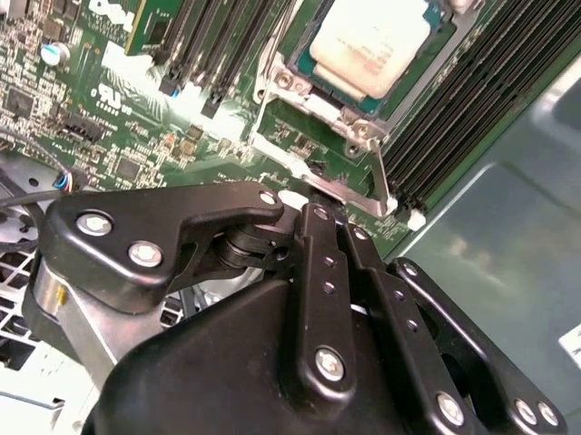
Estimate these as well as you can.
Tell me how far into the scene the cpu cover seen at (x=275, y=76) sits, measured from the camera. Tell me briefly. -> Depth: 168 millimetres.
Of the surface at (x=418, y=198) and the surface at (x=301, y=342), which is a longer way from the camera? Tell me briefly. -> Looks like the surface at (x=418, y=198).
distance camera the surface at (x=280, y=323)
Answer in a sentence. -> That's 76 millimetres.
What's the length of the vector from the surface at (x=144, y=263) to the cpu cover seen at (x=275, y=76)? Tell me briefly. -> Around 126 millimetres.
